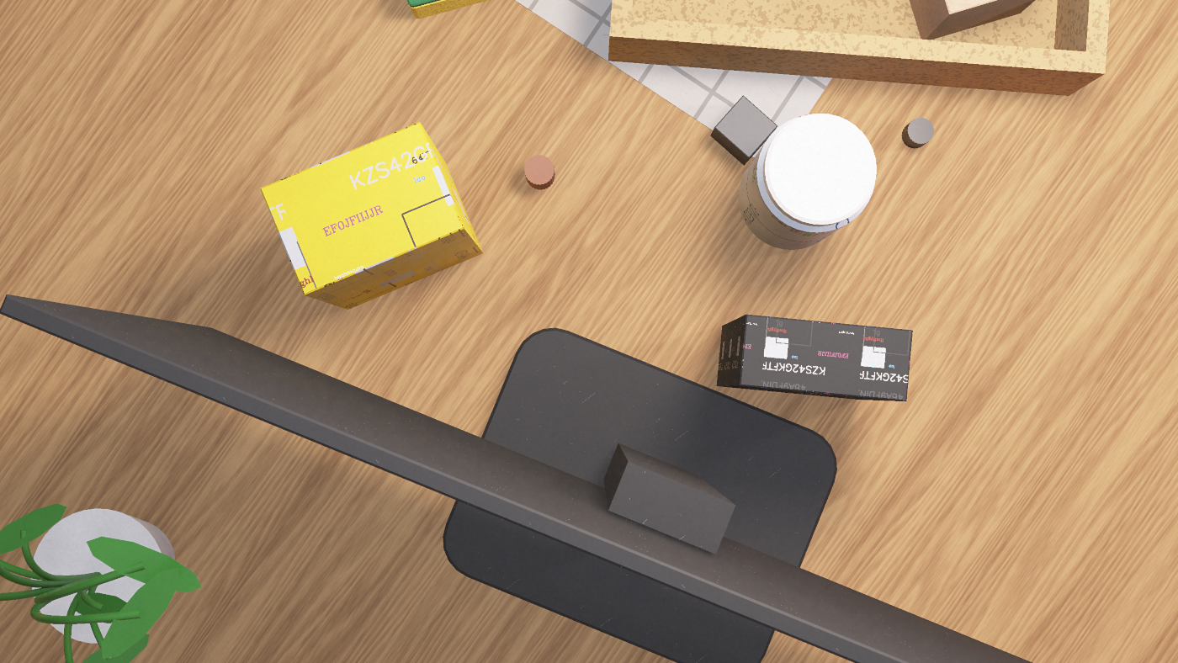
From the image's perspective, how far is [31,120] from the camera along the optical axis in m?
1.068

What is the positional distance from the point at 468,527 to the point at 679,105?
0.304m

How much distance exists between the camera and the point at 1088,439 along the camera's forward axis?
106.1 centimetres

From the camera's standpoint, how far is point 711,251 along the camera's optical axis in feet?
3.494

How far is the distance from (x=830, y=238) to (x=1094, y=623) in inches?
11.81

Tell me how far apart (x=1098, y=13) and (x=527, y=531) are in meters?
0.475

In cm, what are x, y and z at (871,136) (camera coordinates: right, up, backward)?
(18.3, 12.6, -106.8)

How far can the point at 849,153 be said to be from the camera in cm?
92.2

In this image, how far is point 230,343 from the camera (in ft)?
2.971

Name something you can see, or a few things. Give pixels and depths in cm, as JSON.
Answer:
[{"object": "cap", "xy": [539, 172], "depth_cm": 104.0}]

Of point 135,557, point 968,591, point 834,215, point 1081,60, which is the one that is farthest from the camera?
point 968,591

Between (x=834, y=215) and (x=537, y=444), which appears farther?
(x=537, y=444)

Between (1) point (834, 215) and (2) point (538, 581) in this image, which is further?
(2) point (538, 581)

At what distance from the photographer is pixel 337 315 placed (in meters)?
1.064

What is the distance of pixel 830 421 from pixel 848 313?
7.1cm

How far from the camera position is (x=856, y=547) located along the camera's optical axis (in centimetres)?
105.8

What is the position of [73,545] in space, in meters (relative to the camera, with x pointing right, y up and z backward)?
(-0.309, -0.128, -0.986)

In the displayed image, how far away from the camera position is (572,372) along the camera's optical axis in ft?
3.452
